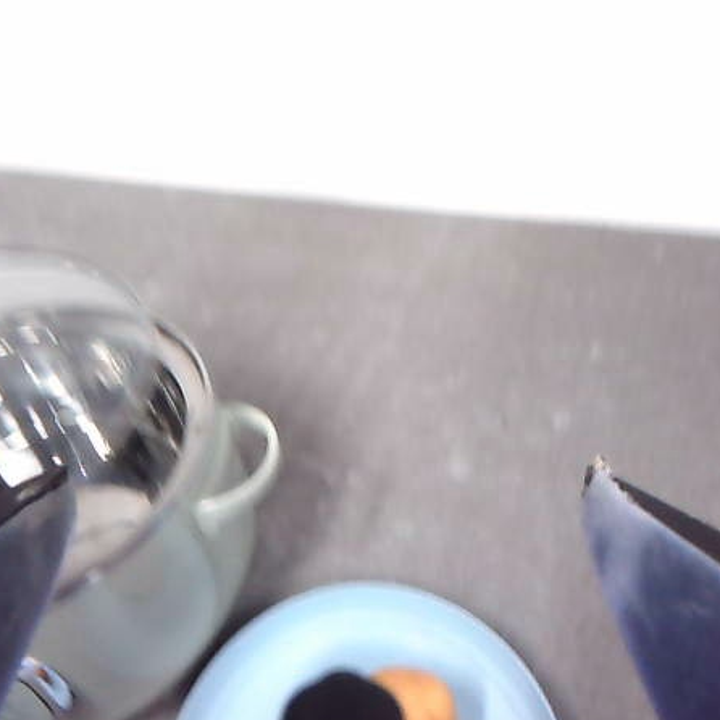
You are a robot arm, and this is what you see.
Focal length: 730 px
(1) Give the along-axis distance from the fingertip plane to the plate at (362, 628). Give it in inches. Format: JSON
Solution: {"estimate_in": 9}
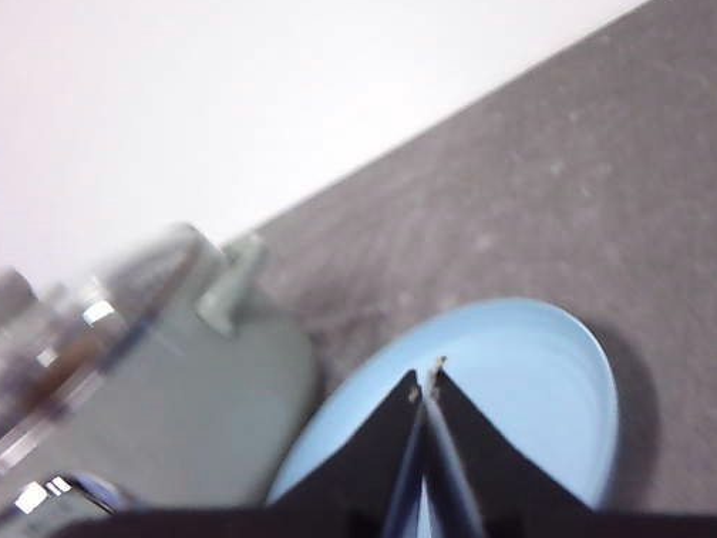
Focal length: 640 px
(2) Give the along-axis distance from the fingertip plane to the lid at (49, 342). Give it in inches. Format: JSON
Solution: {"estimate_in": 10}
